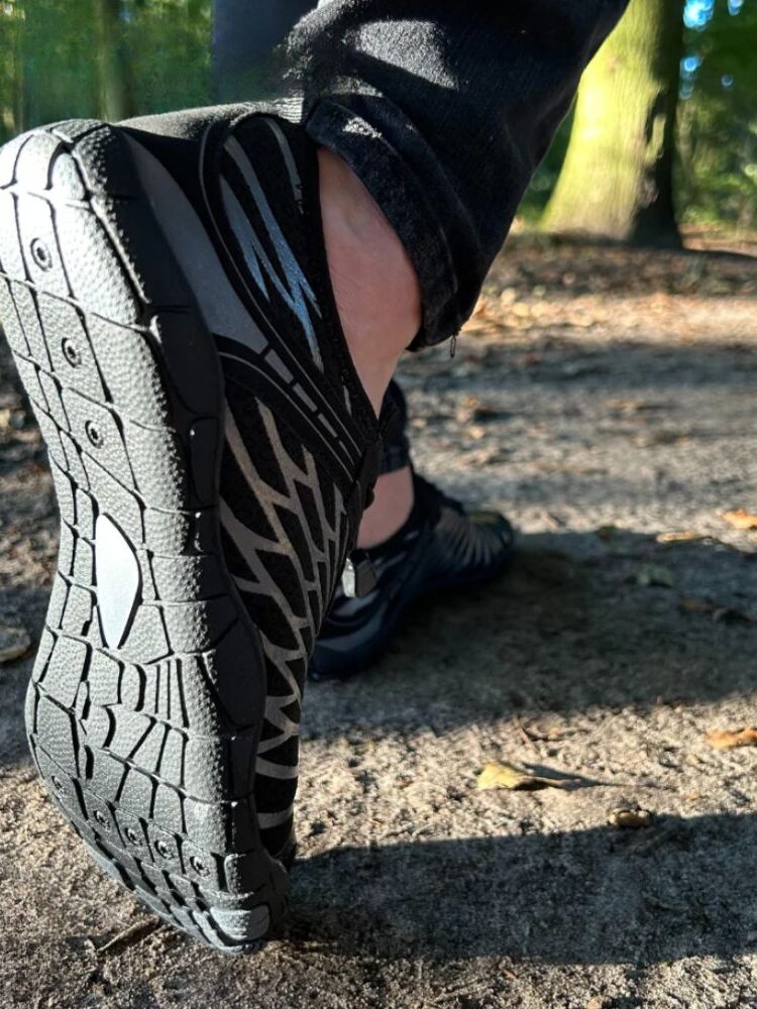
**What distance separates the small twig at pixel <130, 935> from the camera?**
Its depth is about 58.1cm.

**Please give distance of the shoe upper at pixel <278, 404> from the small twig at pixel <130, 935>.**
~18.9cm

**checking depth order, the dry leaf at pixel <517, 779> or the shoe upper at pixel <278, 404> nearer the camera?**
Should be the shoe upper.

